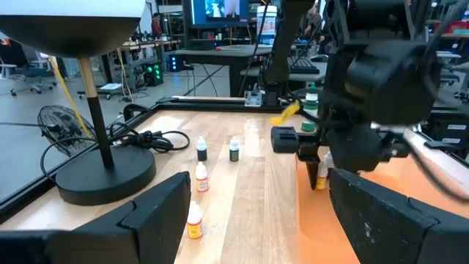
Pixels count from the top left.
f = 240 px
To push the small bottle at (x=194, y=217) toward the gripper, which side of it should your hand go on, right or left, as seen from the camera?
Answer:
left
Relative to the small bottle at (x=194, y=217), is a leftward gripper move in the camera view a move away from or toward it?
Answer:
toward
With focus locked on the tiny dark food coloring bottle at (x=235, y=142), does the small bottle at (x=194, y=217) sit behind the focus or in front of the focus?
Answer:
in front of the focus
